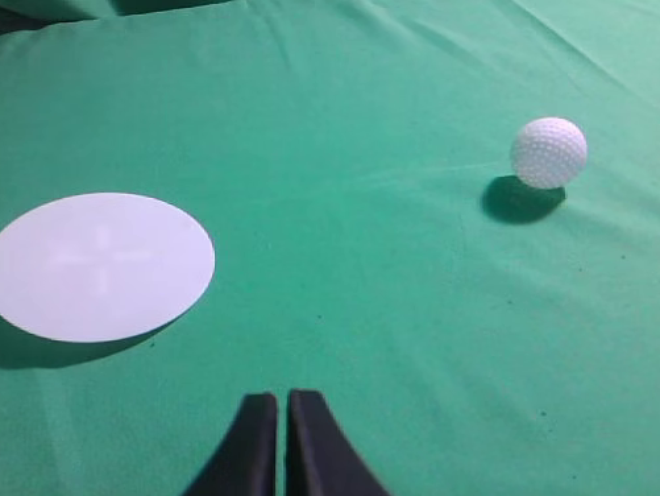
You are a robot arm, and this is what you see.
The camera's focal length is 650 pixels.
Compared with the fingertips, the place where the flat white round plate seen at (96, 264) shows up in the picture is higher.
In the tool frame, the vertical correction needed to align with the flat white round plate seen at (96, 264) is 47 mm down.
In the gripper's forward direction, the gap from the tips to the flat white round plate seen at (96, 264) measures 219 mm.
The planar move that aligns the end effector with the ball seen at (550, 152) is 145 mm to the right and 6 mm up.
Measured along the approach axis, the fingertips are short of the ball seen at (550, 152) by 250 mm.
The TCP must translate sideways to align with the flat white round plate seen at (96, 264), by 97 mm to the left.
